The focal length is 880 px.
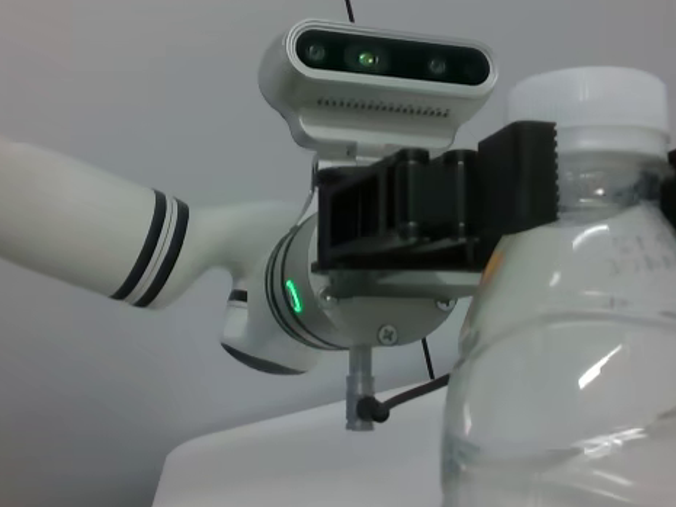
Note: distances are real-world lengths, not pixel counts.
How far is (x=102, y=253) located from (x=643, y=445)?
280 millimetres

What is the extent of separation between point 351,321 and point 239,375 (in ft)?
1.47

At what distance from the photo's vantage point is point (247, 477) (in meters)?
0.68

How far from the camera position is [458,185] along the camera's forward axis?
22.6cm

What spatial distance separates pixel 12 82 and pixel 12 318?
190 mm

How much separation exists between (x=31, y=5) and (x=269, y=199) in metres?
0.23

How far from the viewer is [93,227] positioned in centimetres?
40.6

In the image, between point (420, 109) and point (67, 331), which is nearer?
point (420, 109)

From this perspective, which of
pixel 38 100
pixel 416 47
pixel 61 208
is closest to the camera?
pixel 416 47

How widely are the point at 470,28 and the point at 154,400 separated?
40.6 centimetres

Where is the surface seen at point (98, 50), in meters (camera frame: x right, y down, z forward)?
(-0.182, -0.155, 0.674)

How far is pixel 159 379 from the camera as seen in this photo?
753 millimetres

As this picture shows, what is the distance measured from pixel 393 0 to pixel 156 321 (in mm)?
325

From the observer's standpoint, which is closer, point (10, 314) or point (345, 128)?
point (345, 128)

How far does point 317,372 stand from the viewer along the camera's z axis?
0.77 meters

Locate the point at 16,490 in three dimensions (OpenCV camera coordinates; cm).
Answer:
(-27.2, 20.1, 77.0)

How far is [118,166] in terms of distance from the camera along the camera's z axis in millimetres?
699

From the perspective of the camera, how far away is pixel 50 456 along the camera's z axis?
0.76 m

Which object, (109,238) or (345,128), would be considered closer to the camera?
(345,128)

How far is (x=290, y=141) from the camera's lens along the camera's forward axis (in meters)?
0.71

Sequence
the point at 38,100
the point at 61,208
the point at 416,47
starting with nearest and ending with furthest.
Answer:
the point at 416,47 → the point at 61,208 → the point at 38,100

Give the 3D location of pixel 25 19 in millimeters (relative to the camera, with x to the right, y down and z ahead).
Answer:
(-232, -175, 662)

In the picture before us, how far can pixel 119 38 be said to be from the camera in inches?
26.48
